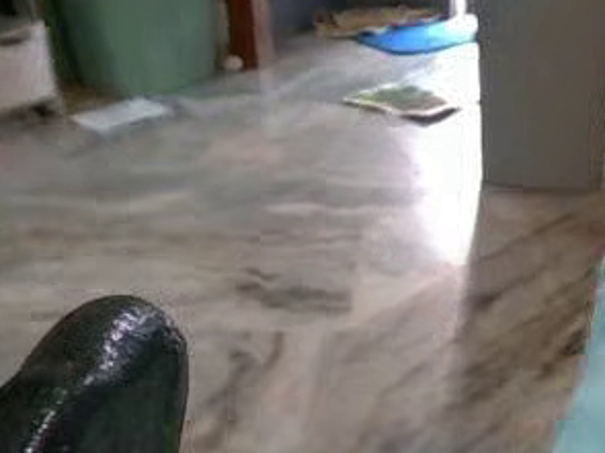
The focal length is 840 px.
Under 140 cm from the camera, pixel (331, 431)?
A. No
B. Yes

B.

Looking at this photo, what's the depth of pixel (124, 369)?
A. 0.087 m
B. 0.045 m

A.

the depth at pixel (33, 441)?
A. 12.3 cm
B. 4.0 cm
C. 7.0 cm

C.

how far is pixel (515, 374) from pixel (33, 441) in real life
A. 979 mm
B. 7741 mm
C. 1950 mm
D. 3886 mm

A.

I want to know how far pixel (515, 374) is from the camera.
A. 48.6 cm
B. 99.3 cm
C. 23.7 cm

B.

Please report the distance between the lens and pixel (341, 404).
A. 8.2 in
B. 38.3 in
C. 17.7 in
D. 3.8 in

B.

